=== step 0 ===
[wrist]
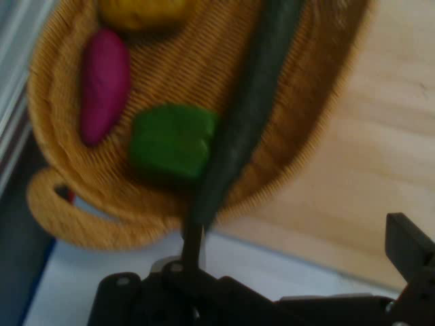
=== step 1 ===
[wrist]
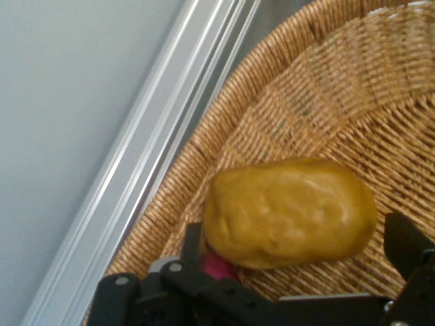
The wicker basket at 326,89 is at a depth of 26 cm.
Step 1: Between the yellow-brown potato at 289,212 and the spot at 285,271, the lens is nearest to the yellow-brown potato at 289,212.
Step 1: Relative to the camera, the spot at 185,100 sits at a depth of 44 cm.
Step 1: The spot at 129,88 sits 46 cm from the camera.
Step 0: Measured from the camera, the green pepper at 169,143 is 34 cm away.
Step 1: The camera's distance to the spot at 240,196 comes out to 21 cm.
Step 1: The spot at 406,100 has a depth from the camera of 26 cm.
